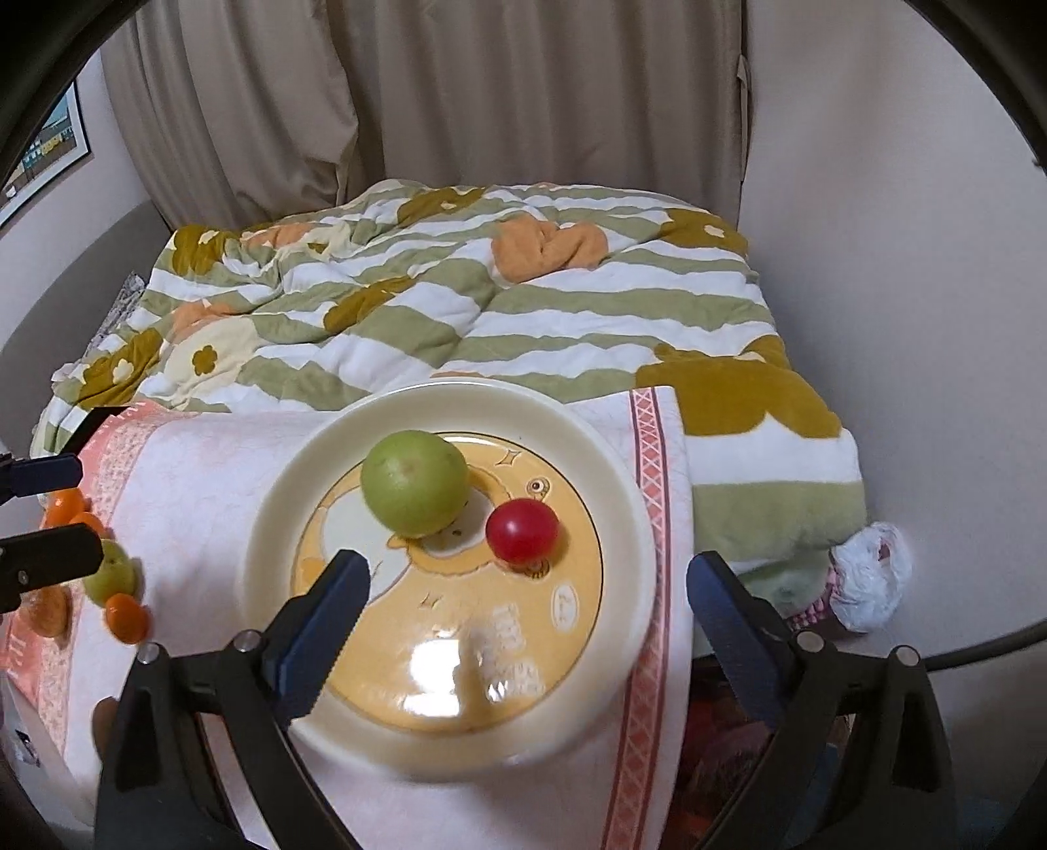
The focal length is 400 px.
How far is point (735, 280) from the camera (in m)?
0.581
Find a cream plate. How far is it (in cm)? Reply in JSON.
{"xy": [470, 665], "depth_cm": 15.7}
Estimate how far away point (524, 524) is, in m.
0.169
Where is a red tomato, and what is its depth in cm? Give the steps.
Location: (521, 529)
Edge pixels: (485, 531), (558, 531)
Span in pixels = 558 - 485 = 73 px
Physical span ≈ 3.2 cm
Distance from the camera = focal length × physical span / span in pixels = 400 × 3.2 / 73 = 17.5 cm
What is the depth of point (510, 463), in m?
0.216
